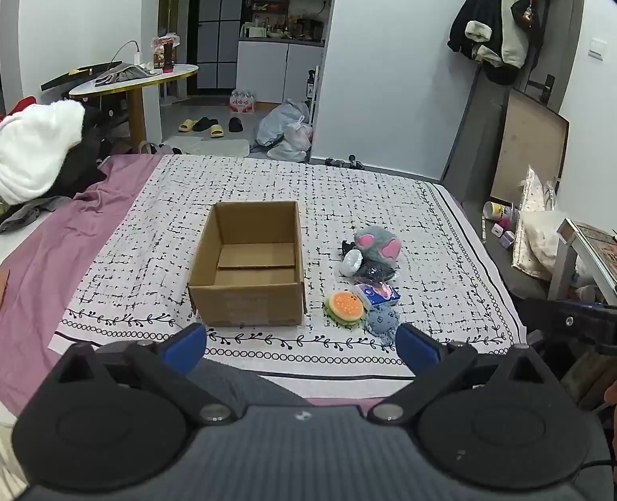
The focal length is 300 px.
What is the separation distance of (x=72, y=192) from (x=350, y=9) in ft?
5.030

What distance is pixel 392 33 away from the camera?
49.12 inches

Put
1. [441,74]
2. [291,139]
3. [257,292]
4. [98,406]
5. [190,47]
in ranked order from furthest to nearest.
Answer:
1. [190,47]
2. [291,139]
3. [441,74]
4. [257,292]
5. [98,406]

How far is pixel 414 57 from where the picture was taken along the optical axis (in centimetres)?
133.3

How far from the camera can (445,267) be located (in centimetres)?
59.8

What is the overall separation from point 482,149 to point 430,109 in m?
0.898

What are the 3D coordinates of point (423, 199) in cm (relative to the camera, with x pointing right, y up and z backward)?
(33.2, 14.7, -80.4)

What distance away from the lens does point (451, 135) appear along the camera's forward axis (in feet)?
5.363

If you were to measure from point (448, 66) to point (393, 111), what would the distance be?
1.519ft

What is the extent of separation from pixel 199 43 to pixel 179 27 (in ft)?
1.094

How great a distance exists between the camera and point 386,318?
1.487 feet

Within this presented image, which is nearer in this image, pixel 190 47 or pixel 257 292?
pixel 257 292

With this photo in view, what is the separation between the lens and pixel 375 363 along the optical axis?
40.6 cm

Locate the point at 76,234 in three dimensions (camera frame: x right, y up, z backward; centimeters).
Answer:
(-53.7, 4.1, -52.9)

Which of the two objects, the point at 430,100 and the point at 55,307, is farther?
the point at 430,100

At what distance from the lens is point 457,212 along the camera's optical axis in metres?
0.769

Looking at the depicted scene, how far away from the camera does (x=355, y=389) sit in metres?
0.373

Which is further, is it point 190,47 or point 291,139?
point 190,47

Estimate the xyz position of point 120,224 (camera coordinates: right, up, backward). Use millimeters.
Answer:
(-438, 61, -586)

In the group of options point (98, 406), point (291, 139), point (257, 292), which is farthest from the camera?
point (291, 139)

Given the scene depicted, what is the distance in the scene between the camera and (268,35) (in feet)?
7.434

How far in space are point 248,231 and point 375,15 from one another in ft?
4.810

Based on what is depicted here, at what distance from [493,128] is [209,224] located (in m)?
0.919
